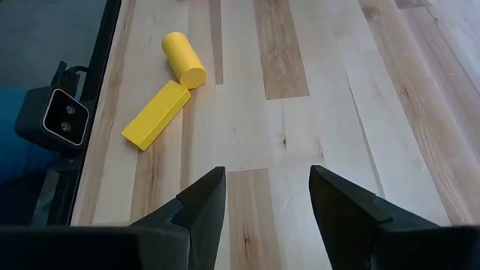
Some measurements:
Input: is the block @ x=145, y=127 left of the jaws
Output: yes
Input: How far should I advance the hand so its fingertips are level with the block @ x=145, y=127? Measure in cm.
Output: 12.5
